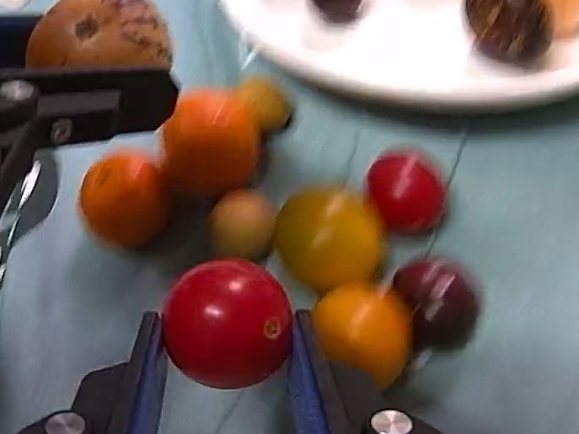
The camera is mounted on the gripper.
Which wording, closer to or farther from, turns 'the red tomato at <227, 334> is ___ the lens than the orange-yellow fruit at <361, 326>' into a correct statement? closer to
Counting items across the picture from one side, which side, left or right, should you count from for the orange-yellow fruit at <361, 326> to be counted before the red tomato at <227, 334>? right
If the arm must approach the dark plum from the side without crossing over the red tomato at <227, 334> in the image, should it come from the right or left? right
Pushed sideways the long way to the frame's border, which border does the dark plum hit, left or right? left
